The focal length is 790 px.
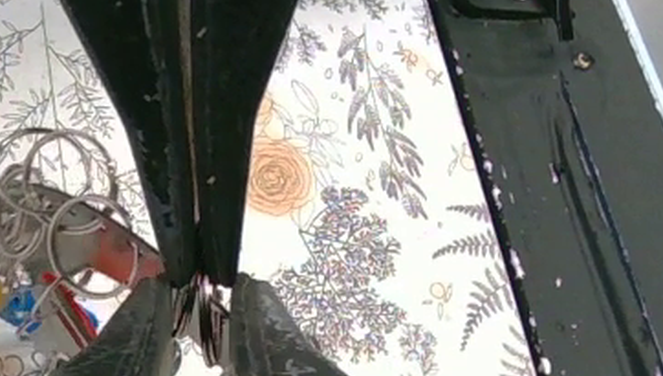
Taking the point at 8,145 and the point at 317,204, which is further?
the point at 317,204

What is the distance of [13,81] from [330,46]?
0.16 m

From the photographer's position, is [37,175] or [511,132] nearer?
[37,175]

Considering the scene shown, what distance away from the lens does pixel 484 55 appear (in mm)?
439

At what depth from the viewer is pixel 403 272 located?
36.2cm

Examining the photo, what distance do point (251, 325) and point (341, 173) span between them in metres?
0.26

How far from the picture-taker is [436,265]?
1.212 feet

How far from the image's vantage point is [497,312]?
36.9 centimetres

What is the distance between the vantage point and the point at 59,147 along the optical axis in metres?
0.33

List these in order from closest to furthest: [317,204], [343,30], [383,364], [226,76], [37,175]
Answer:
1. [226,76]
2. [37,175]
3. [383,364]
4. [317,204]
5. [343,30]

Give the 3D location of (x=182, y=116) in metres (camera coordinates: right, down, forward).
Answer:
(-0.022, -0.011, 0.114)

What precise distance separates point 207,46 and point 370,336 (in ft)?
0.83

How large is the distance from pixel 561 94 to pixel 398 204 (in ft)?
0.42

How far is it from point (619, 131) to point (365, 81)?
144 millimetres

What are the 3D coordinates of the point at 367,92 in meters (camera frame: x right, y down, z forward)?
(0.016, -0.048, 0.401)

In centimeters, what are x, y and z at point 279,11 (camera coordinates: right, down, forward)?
(-0.7, -2.2, 10.1)

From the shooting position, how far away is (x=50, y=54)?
1.137ft

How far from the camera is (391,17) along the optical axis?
43.1 cm

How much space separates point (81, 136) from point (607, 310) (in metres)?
0.26

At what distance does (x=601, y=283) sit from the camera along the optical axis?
0.40 meters

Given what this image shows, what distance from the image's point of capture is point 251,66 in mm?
107

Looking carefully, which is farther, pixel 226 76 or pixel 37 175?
pixel 37 175

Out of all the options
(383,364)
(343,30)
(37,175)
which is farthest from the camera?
(343,30)
